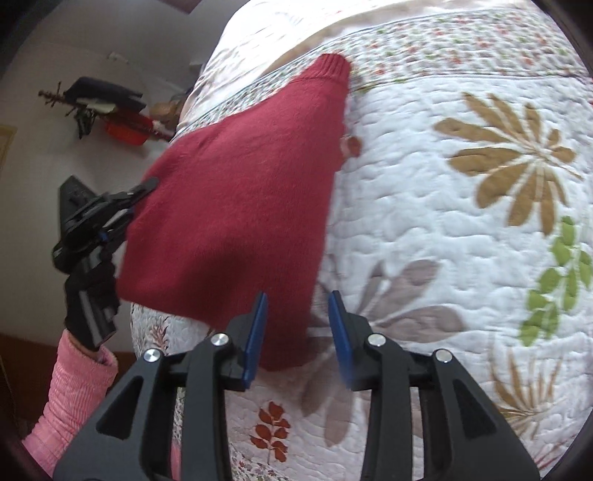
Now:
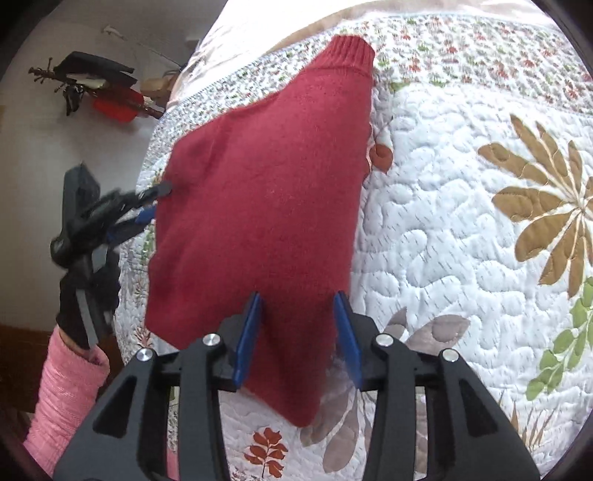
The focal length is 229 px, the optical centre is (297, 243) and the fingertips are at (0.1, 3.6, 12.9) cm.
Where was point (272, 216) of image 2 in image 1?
[254, 201]
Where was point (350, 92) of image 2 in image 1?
[328, 96]
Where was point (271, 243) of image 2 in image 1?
[253, 223]
